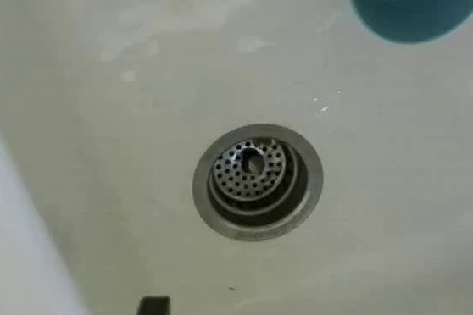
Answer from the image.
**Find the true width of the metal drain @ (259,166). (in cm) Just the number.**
11.4

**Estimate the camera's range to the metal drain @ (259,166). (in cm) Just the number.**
53.5

